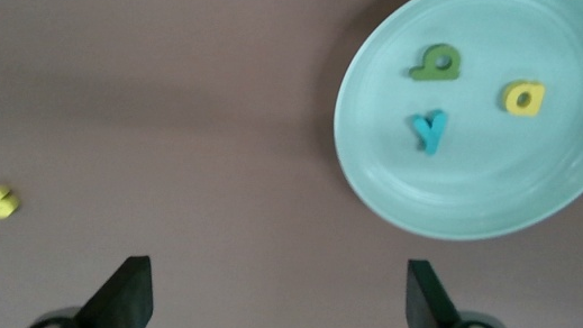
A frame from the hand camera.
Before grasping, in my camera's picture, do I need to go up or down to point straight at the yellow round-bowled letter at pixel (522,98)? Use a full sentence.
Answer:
Judging by the wrist camera, the tool tip reaches alignment with the yellow round-bowled letter at pixel (522,98) by moving up.
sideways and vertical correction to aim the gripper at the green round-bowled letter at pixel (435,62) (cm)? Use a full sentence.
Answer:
The horizontal and vertical correction to target the green round-bowled letter at pixel (435,62) is 9.5 centimeters to the right and 7.7 centimeters up.
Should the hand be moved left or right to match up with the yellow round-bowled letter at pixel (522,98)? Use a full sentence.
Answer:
With respect to the fingers, the yellow round-bowled letter at pixel (522,98) is located on the right.
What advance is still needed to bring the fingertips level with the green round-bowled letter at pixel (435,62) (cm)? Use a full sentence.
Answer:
The along-axis distance from the fingertips to the green round-bowled letter at pixel (435,62) works out to 13.7 centimeters.
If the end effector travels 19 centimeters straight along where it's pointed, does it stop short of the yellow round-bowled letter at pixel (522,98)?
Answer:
no
